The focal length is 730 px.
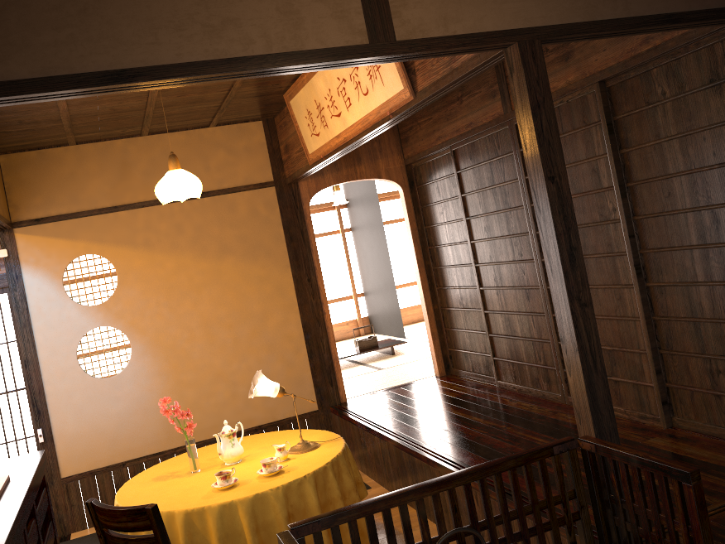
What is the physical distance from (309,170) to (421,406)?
2064mm

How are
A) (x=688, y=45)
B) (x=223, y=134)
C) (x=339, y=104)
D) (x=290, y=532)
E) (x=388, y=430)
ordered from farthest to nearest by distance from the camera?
(x=223, y=134)
(x=388, y=430)
(x=339, y=104)
(x=688, y=45)
(x=290, y=532)

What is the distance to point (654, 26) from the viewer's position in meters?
3.00

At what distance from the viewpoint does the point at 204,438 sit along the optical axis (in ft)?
20.3

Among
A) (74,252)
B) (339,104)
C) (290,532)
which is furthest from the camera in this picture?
(74,252)

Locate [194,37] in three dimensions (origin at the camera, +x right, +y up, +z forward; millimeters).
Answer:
(-555, 775, 2391)

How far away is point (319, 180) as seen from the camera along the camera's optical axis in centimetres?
656

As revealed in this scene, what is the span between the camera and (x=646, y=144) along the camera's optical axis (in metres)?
3.95

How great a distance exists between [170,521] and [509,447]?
199cm

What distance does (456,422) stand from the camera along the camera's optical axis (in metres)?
5.20

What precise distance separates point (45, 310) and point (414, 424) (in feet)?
9.93

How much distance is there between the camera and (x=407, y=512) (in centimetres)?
255

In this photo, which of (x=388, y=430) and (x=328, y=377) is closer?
(x=388, y=430)

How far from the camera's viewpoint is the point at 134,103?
498cm

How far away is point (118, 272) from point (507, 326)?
3.16m

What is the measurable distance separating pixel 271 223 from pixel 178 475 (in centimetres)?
271

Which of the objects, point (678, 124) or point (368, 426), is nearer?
point (678, 124)

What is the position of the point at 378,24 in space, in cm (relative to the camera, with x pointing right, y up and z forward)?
(6, 89, 260)

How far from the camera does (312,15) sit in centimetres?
253

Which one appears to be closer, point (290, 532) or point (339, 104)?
point (290, 532)

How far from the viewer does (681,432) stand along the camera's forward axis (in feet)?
13.5

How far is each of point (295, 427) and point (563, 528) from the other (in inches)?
139

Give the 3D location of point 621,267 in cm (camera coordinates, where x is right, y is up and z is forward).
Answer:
(151, 3, 431)
